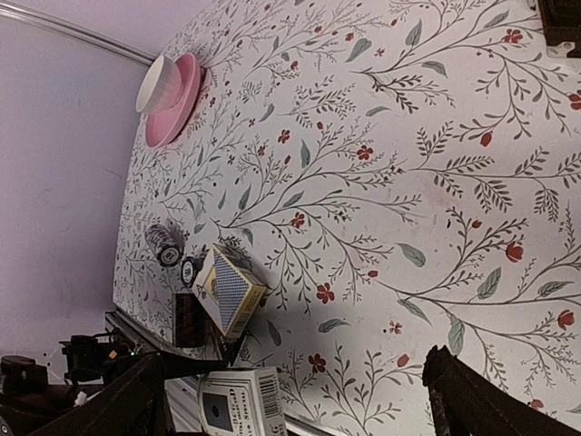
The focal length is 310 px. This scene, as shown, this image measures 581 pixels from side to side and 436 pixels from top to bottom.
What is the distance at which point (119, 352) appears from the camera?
50.2 centimetres

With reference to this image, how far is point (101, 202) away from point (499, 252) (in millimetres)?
840

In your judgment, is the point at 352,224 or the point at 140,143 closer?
the point at 352,224

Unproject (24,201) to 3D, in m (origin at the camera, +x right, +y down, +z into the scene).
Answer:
(-0.647, -0.037, 0.551)

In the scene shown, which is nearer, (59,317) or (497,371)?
(497,371)

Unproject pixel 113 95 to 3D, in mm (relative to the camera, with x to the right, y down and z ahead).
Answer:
(-503, -338, 724)

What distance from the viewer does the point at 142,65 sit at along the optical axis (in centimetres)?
78.4

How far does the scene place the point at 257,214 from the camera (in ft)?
1.087

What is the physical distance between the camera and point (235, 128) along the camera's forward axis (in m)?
0.392

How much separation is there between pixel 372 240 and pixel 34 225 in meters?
0.767

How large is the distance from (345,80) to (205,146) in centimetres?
24.2

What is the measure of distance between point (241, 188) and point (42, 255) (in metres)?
0.611

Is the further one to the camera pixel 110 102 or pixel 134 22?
pixel 110 102

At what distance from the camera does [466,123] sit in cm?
19.4

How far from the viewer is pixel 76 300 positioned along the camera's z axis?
2.114ft

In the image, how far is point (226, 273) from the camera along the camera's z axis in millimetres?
315

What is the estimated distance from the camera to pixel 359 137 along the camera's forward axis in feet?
0.847

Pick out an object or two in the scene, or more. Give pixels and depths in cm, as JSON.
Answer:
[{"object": "loose chip roll", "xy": [164, 243], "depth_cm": 40.9}]
